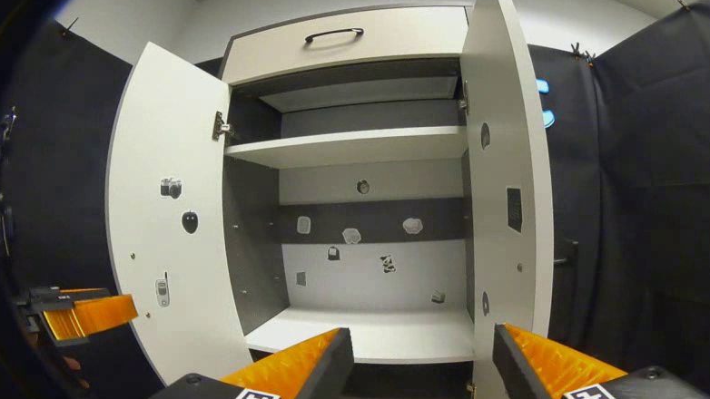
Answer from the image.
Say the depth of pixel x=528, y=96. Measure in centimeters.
18.6 centimeters
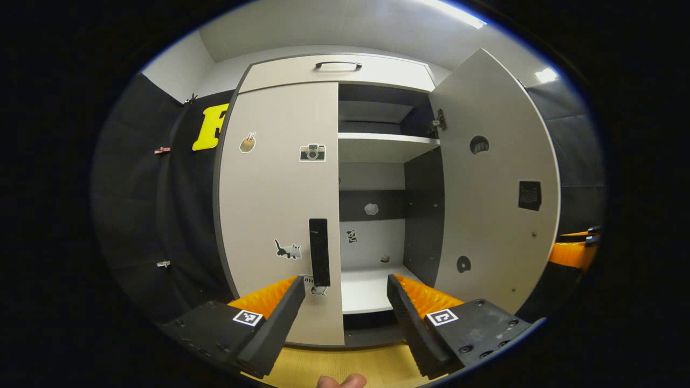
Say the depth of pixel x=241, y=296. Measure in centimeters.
30.4 centimeters
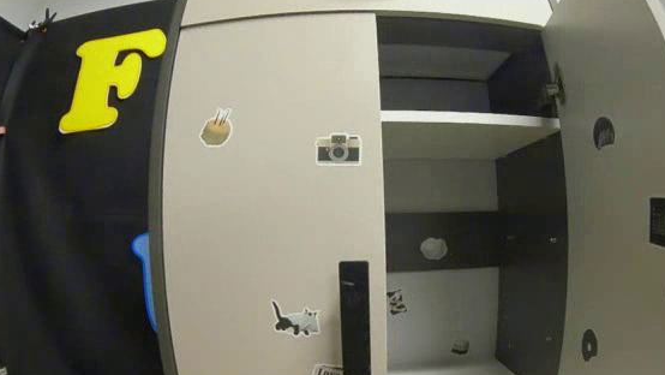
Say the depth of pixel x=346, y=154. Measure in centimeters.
42.2 centimeters
